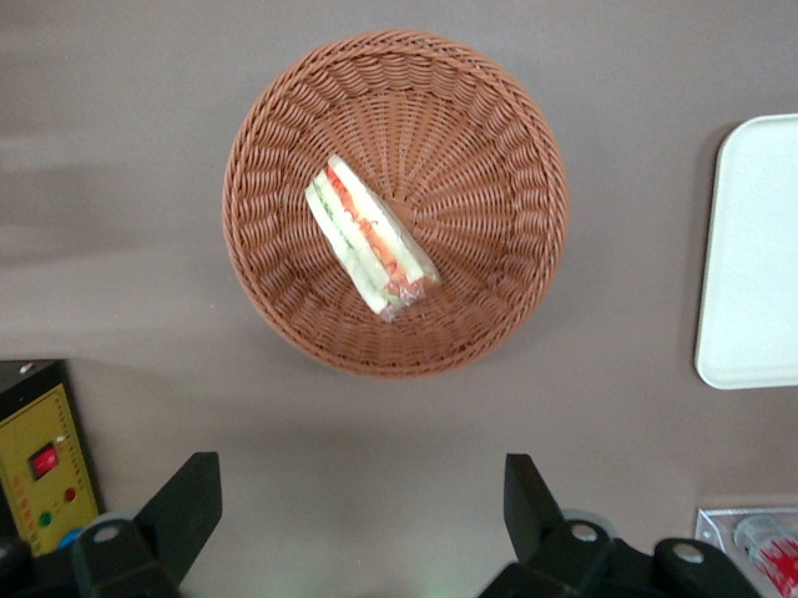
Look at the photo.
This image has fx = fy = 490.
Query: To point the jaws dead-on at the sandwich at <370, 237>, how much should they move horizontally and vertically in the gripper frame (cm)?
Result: Left 1.1 centimeters, then up 6.9 centimeters.
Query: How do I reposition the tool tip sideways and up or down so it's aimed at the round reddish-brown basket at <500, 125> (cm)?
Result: Right 9.7 centimeters, then up 16.2 centimeters.
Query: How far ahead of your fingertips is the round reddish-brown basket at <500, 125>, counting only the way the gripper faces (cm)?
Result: 27.4 centimeters.
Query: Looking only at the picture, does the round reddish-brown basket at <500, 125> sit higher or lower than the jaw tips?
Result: Higher.
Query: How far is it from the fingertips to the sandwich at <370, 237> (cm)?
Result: 23.2 centimeters.
